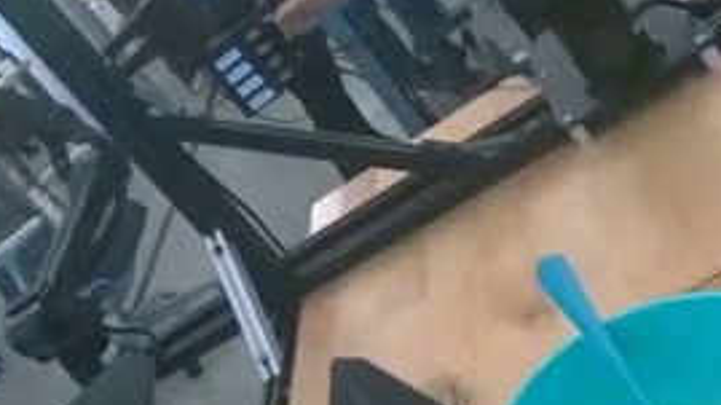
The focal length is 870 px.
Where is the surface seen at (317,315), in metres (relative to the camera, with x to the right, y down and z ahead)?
(-0.044, 0.108, 0.836)

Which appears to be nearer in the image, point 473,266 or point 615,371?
point 615,371

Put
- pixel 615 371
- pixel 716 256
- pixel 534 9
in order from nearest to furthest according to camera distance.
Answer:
1. pixel 615 371
2. pixel 716 256
3. pixel 534 9

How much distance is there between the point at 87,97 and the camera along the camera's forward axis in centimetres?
76.1

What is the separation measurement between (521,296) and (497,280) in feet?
0.133

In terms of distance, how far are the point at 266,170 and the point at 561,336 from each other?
1.291 ft

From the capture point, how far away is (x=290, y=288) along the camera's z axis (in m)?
0.871

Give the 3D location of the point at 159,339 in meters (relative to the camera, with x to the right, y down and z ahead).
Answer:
(-0.232, 0.158, 0.969)

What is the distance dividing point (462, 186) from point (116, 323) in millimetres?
435

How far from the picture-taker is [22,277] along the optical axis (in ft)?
3.003

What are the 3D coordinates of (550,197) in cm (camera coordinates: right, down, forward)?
(14.8, -0.3, 74.9)

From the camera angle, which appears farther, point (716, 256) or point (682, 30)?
point (682, 30)

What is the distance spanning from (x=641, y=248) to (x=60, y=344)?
60.7cm

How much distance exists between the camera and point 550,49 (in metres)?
0.760

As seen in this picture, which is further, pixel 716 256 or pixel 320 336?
pixel 320 336

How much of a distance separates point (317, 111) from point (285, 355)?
1585 mm

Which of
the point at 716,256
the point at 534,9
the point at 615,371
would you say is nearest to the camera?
the point at 615,371

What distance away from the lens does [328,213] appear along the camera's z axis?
3.087 ft

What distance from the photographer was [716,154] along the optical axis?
658 mm

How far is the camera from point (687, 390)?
18.06 inches

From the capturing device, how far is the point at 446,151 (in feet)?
2.655

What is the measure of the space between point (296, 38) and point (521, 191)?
1527 millimetres

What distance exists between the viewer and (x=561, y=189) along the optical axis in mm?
745
